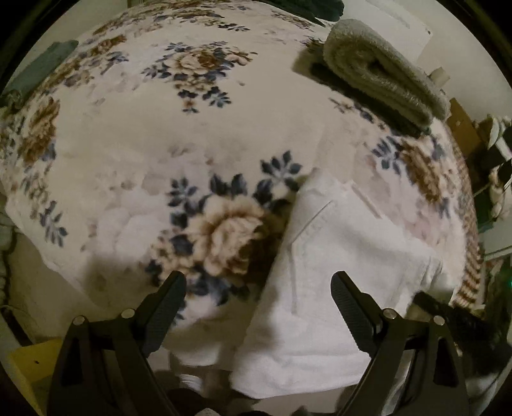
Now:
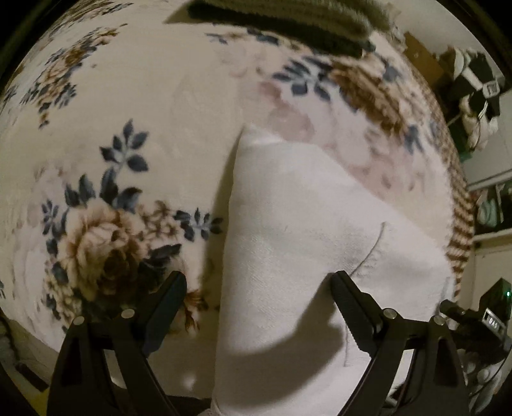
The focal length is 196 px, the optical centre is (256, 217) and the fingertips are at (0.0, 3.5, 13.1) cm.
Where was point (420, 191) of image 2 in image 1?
[443, 246]
